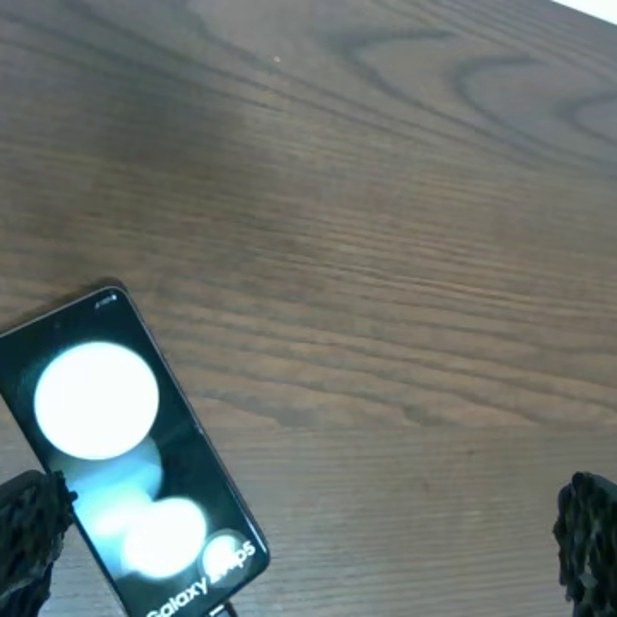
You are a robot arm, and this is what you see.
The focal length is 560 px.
hmm, the phone at 101,412... left of my hand or right? Left for the phone at 101,412.
How far forward is the phone at 101,412, measured from the fingertips along where the gripper points? About 5.7 in.
